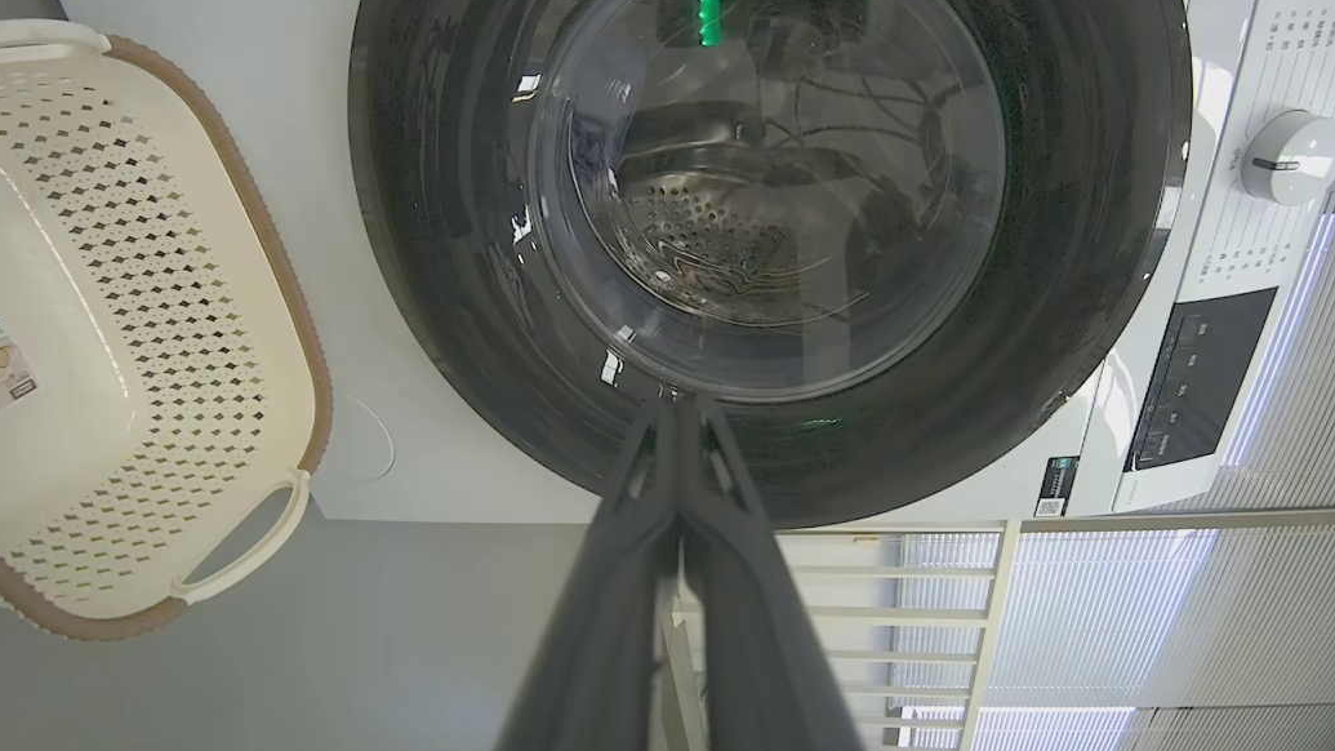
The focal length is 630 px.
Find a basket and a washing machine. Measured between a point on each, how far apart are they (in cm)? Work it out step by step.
Basket: at (105, 390), depth ≈ 39.6 cm
Washing machine: at (837, 138), depth ≈ 38.1 cm
Gap across the image ≈ 49.8 cm
Depth gap = 39.6 - 38.1 = 1.5 cm
Distance = √(gap across the image² + depth gap²) = √(49.8² + 1.5²) = 49.8 cm
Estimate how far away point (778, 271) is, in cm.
42.3
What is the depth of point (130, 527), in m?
0.355
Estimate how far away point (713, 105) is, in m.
0.379
